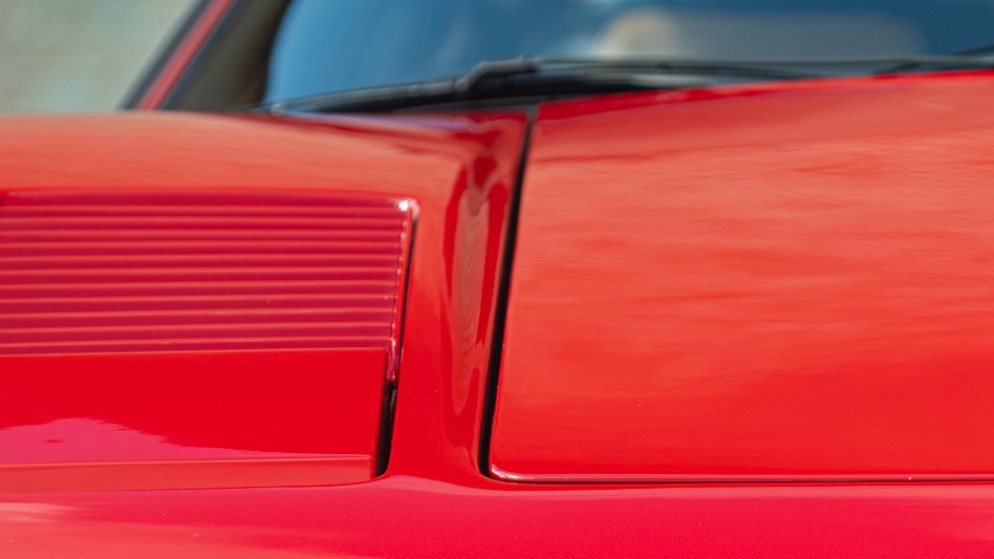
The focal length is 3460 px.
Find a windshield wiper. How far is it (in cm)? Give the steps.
Location: (561, 83)
Endpoints: (265, 109), (903, 64)
Apparent size = √((903 - 265)² + (109 - 64)²) = 640 px
Real size ≈ 41.0 cm
Distance = focal length × real size / apparent size = 3460 × 41.0 / 640 = 221.7 cm
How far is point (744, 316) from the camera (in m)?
1.70
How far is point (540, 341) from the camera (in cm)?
169.9
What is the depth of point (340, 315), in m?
1.72
